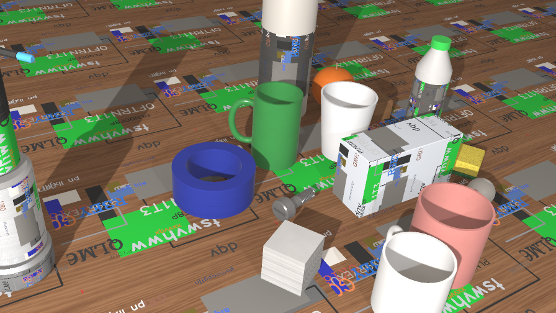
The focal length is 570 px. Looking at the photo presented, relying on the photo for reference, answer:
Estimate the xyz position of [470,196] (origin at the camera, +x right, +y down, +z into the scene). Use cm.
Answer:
(23.6, 4.9, 70.3)

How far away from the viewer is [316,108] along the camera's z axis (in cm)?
102.3

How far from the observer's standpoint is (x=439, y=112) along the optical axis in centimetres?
95.6

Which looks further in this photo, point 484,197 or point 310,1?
point 310,1

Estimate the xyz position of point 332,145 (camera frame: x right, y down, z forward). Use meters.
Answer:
(0.084, -0.018, 0.873)

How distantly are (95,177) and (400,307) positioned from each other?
0.459m

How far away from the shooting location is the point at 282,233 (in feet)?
2.199

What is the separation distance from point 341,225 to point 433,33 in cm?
75.2

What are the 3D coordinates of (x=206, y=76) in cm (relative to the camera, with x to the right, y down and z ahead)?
(-13.6, -15.2, 109.3)

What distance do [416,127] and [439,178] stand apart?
3.45 inches

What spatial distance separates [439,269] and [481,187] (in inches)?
7.90

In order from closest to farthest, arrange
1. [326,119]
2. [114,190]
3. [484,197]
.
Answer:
[484,197] < [114,190] < [326,119]

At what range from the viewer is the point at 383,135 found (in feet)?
2.581

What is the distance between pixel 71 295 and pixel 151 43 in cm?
68.0

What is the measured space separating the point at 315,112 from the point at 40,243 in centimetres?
52.9

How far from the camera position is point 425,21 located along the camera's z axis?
4.650 ft

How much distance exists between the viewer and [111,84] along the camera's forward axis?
1.041 m

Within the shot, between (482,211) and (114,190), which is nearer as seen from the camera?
(482,211)

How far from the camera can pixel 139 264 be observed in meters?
0.686

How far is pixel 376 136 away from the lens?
783 mm

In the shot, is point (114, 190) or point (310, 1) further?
point (310, 1)

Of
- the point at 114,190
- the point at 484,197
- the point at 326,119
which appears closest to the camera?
the point at 484,197

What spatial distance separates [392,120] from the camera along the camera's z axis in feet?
3.312
